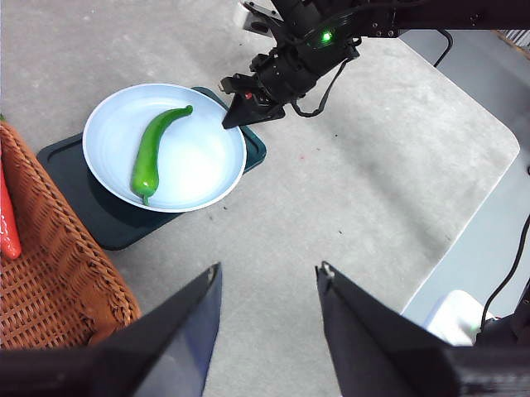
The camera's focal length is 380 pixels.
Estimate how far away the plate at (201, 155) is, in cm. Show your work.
Actual size: about 20.3 cm
Edge pixels: (83, 148), (245, 148)
Size in the image = 245 - 83 = 162 px
Depth = focal length * actual size / size in the image = 380 * 20.3 / 162 = 47.6 cm
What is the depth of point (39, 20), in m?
0.577
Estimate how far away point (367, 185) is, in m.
0.593
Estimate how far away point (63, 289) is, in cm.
37.8
